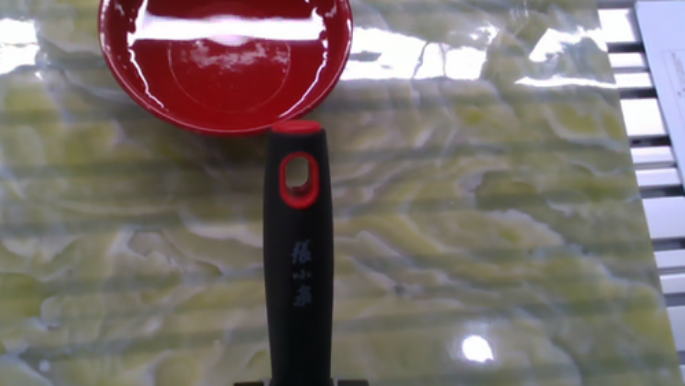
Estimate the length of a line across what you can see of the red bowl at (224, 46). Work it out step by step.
True span ≈ 15.3 cm
Edge pixels: (105, 56), (346, 56)
Apparent span = 346 − 105 = 241 px
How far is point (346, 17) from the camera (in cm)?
41.3
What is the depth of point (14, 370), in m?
0.38
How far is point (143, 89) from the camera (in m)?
0.41
